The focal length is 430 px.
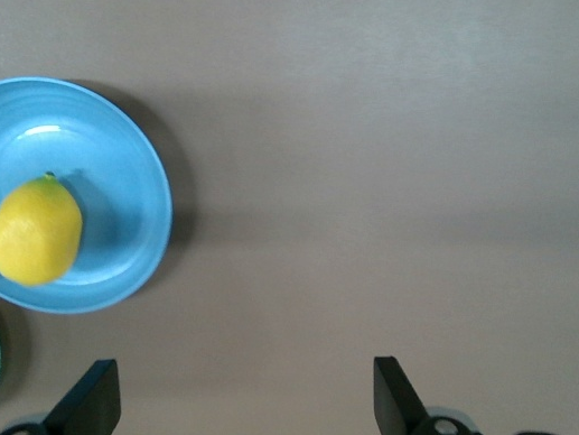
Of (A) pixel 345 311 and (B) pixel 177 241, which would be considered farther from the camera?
(A) pixel 345 311

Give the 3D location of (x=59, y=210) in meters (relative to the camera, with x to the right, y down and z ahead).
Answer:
(-0.181, -0.006, 0.334)

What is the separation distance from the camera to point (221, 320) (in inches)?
16.18

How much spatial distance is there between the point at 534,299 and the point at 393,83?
244 mm

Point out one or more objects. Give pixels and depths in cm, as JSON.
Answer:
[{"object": "blue plate", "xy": [128, 159], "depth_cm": 35.2}, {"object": "lemon", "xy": [36, 231], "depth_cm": 32.0}]

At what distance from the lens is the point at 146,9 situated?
1.076 ft

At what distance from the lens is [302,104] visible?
0.353 m

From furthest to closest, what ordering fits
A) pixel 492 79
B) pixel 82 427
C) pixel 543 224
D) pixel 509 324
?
pixel 509 324 → pixel 543 224 → pixel 492 79 → pixel 82 427

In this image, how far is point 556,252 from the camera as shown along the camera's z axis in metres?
0.399

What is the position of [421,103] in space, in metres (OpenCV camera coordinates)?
(0.108, -0.093, 0.356)

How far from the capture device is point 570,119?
363 mm

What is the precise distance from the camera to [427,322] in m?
0.417

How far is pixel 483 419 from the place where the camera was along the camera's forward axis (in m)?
0.453

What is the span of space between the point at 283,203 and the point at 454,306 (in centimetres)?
18.9

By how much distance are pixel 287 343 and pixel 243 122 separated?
0.697ft

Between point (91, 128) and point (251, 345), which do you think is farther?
point (251, 345)

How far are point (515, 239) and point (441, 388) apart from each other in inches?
6.54

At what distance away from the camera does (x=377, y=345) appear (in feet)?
1.389
